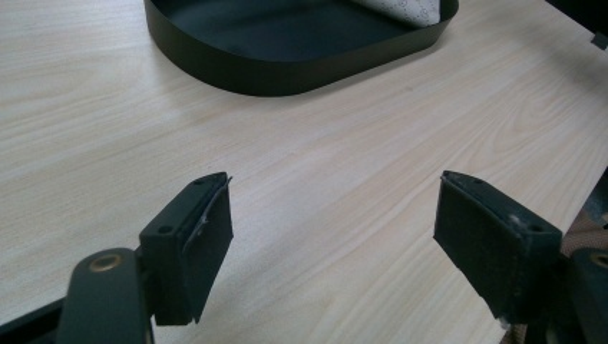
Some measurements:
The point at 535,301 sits 7 cm from the camera.
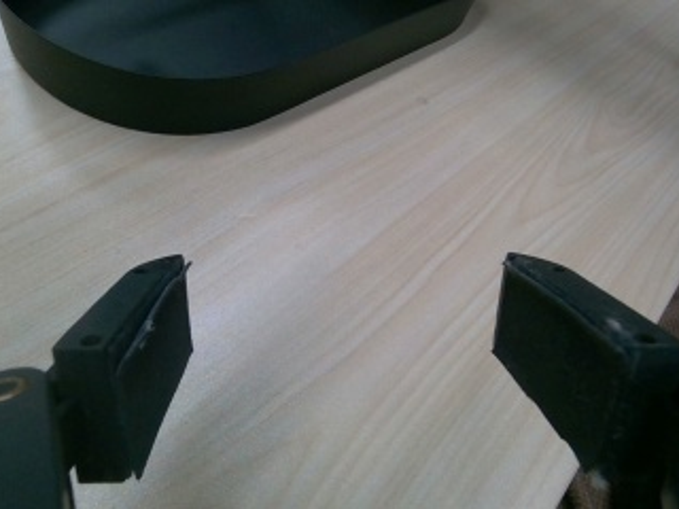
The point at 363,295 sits 18 cm from the camera.
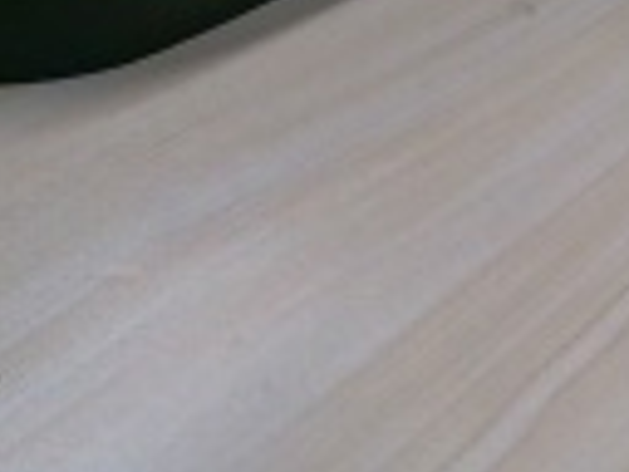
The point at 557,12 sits 26 cm from the camera.
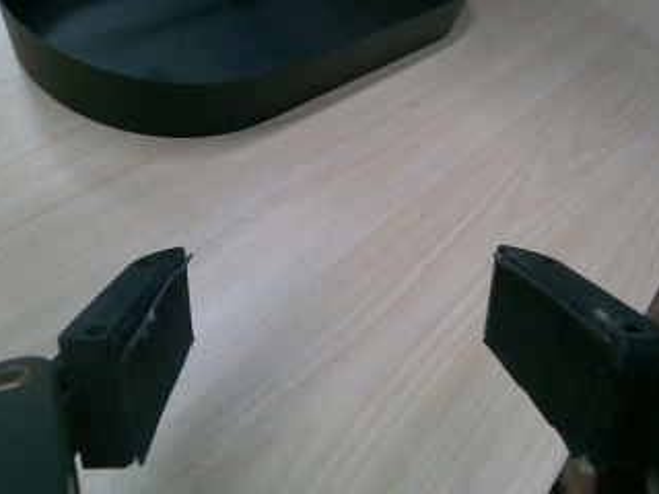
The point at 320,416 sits 15 cm from the camera.
